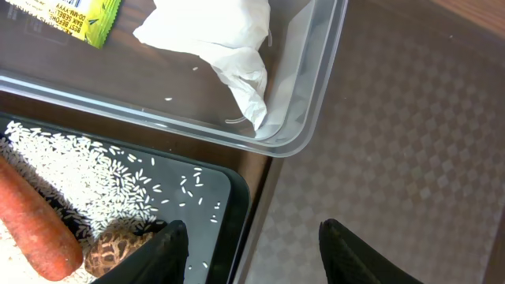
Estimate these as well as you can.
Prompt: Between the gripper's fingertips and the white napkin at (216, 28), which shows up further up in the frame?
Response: The white napkin at (216, 28).

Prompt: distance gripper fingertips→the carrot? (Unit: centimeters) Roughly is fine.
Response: 17cm.

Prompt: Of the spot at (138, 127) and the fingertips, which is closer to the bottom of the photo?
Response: The fingertips.

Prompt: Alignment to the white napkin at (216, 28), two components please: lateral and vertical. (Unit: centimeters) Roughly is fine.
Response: 3cm to the left; 6cm up.

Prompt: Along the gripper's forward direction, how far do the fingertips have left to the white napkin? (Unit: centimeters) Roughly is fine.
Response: 15cm.

